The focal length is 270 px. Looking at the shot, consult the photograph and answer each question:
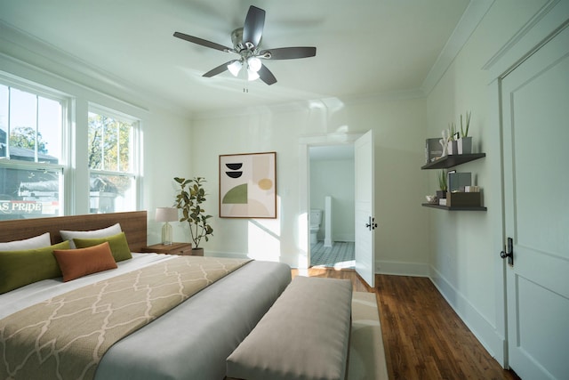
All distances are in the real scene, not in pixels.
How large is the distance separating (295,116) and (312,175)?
330 cm

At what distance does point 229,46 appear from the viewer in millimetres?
2791

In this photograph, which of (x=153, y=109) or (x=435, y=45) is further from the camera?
(x=153, y=109)

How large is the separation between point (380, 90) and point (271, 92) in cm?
159

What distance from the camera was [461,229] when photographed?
2703mm

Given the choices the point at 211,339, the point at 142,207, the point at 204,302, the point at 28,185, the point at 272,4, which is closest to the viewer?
the point at 211,339

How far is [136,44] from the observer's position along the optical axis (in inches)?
109

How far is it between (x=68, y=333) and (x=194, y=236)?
3748mm

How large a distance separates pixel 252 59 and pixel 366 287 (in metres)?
3.01

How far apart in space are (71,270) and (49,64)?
7.14ft

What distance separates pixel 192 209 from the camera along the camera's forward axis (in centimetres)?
459

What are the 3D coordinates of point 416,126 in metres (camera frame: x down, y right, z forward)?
(-0.92, 1.93, 3.98)

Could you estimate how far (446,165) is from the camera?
276cm

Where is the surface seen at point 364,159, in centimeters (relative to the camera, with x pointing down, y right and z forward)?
(-41, 110, 374)

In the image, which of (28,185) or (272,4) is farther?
(28,185)

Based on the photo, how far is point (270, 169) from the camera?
464 centimetres

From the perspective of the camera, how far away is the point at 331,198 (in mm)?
7363

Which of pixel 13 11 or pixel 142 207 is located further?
pixel 142 207

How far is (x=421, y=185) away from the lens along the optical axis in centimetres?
394

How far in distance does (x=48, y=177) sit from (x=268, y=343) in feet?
9.96

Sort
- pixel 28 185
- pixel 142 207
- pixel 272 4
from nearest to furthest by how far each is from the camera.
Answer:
pixel 272 4 < pixel 28 185 < pixel 142 207

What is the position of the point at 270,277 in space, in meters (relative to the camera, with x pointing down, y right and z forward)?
(0.75, -0.12, 2.34)

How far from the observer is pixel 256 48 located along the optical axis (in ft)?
7.82
